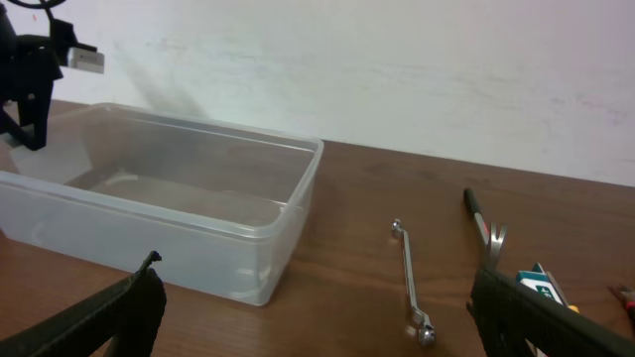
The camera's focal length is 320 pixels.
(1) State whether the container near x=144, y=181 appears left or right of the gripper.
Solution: left
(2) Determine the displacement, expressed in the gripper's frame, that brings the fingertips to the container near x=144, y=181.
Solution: 24.3 cm to the left, then 12.3 cm down, then 33.6 cm forward
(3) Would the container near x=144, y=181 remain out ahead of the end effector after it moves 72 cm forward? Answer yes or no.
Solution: no
